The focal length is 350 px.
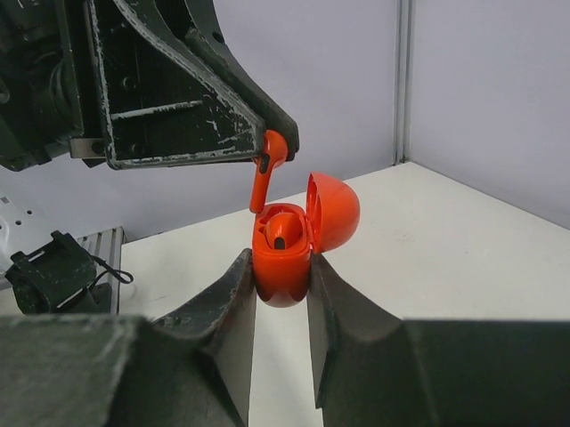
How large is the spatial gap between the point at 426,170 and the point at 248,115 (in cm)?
78.0

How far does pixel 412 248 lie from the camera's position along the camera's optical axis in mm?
565

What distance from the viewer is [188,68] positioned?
0.138m

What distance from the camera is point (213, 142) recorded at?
0.454 feet

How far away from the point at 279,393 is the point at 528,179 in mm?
572

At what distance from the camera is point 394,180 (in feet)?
2.604

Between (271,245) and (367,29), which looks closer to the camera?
(271,245)

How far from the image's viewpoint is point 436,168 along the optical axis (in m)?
0.832

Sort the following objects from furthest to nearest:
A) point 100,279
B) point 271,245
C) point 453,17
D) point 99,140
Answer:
point 453,17 → point 100,279 → point 99,140 → point 271,245

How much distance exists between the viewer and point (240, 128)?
0.129 m

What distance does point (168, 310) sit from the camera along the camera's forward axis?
50.8cm

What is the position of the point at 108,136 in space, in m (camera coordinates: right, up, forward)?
(-0.082, 0.036, 0.157)

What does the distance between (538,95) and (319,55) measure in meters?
0.424

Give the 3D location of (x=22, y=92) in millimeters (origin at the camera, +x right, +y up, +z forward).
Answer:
(-174, 81, 226)

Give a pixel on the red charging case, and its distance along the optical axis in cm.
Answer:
(284, 258), 11.2 cm

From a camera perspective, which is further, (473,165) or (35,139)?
(473,165)

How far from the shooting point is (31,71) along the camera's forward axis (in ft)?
0.727

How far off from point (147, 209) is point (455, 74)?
71.6cm
